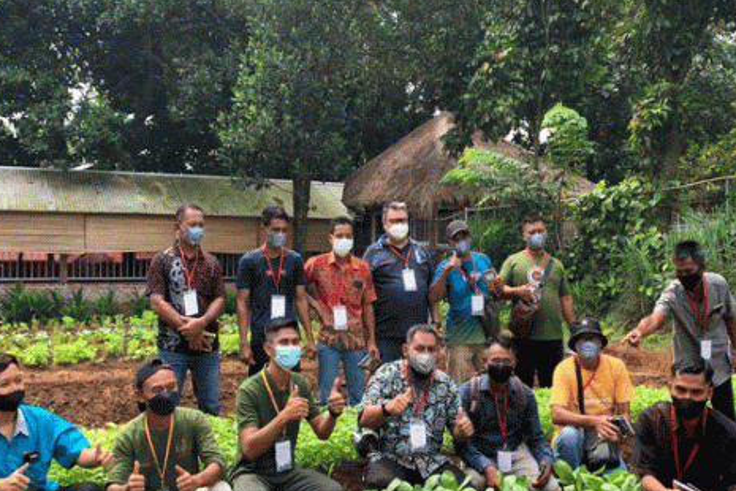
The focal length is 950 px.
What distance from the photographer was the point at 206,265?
7634 mm

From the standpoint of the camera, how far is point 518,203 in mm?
16422

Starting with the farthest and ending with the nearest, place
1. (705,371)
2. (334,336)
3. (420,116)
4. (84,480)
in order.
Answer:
(420,116), (334,336), (84,480), (705,371)

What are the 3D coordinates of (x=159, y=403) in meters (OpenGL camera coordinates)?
(-1.14, -0.86, -5.21)

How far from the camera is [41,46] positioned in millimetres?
22623

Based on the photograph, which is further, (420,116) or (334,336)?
(420,116)

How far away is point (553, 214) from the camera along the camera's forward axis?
16.6 metres

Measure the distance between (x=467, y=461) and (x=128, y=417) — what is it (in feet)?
15.4

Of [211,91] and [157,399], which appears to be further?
[211,91]

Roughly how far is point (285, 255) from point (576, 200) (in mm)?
9728

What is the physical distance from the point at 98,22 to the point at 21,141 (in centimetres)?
316

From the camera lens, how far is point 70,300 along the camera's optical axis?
20351mm

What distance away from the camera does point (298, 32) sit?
19897 millimetres

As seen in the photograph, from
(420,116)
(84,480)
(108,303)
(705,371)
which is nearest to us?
(705,371)

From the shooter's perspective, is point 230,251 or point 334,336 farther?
point 230,251

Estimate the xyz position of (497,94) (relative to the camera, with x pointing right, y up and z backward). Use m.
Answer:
(2.54, 2.95, -18.54)

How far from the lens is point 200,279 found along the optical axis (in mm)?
7508

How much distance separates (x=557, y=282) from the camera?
316 inches

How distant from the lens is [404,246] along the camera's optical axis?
7784 millimetres

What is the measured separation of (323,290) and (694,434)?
146 inches

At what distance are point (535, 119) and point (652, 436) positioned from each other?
48.9 ft

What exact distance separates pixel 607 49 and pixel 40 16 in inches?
491

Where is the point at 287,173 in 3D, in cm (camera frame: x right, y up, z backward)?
(-194, 174, -2327)
